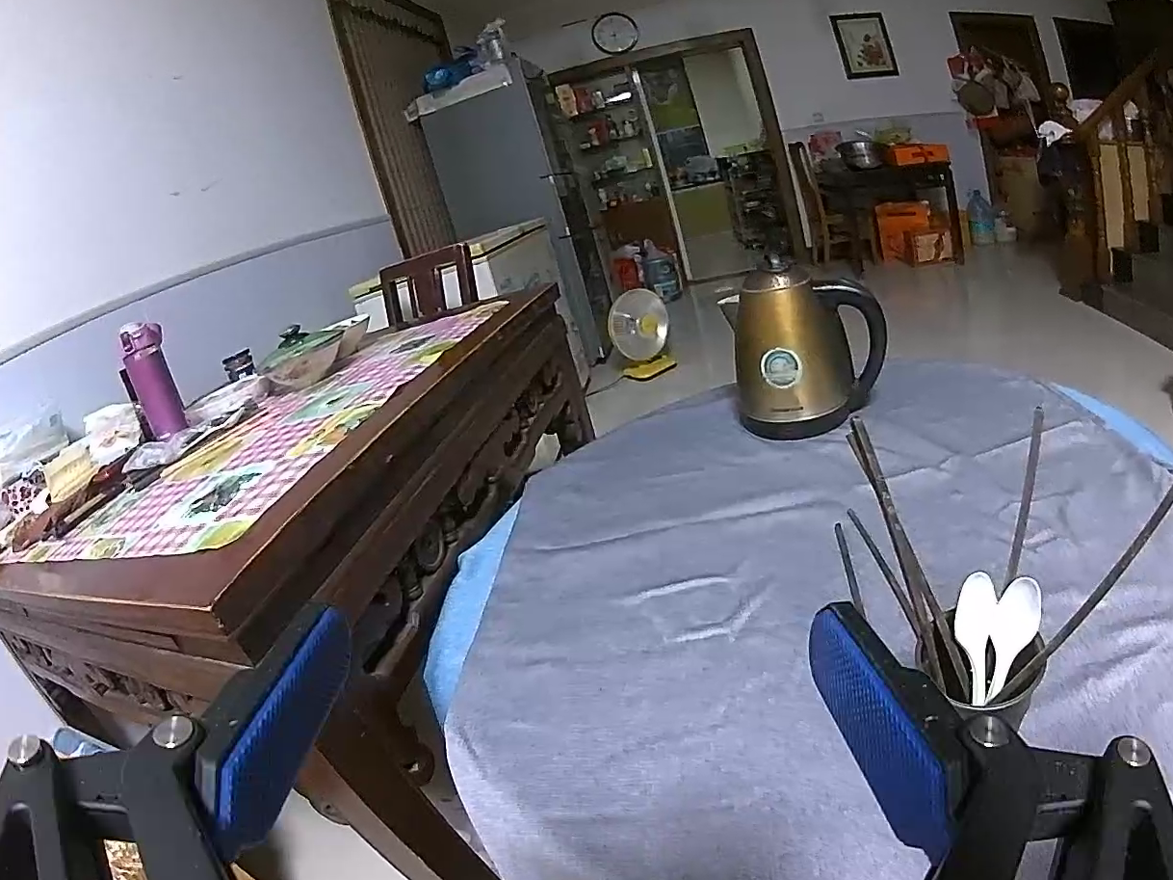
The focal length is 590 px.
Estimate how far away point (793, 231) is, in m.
4.402
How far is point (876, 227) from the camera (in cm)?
381.7
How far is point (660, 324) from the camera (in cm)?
283.8
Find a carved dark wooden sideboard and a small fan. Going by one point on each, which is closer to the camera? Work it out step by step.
Carved dark wooden sideboard: pixel (140, 640), depth ~ 39.8 cm
Small fan: pixel (637, 318), depth ~ 281.9 cm
Depths: 39.8 < 281.9
Closer: carved dark wooden sideboard
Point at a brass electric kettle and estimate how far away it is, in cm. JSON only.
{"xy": [797, 387], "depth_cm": 70.3}
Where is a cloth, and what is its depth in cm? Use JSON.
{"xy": [664, 792], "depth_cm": 34.4}
